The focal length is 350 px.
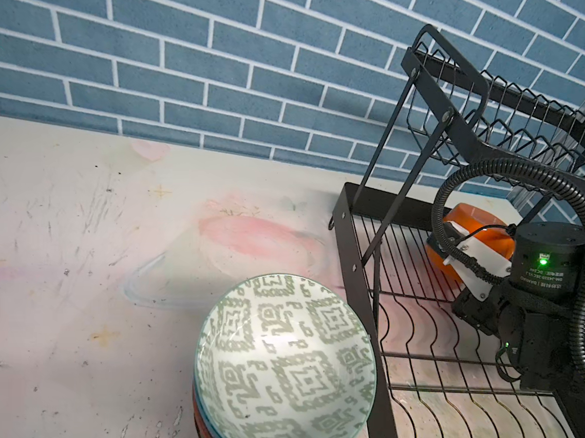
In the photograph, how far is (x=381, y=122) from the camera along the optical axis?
0.68 metres

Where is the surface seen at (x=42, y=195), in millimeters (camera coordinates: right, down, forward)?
(-297, -22, 455)

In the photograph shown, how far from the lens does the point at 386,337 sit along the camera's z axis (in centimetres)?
42.3

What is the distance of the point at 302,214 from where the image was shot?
560 mm

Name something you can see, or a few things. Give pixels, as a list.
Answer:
- black wire dish rack (377, 417)
- orange plastic bowl (467, 213)

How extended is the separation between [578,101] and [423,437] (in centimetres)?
76.4

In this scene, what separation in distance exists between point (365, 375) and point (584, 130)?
43.8 centimetres

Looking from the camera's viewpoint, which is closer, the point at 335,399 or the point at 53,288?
the point at 335,399

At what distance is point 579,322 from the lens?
24.1 cm

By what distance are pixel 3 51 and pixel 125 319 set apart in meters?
0.40

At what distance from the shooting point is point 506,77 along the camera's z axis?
66.4 centimetres

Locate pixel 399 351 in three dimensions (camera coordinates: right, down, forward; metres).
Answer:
(0.137, 0.159, 0.410)

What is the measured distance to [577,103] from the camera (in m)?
0.73

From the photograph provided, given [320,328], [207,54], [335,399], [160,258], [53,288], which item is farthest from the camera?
[207,54]

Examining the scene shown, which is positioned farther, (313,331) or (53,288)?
(53,288)

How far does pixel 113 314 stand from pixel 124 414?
0.10 metres

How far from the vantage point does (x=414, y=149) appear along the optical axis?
2.413 ft

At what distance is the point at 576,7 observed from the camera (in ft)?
1.99
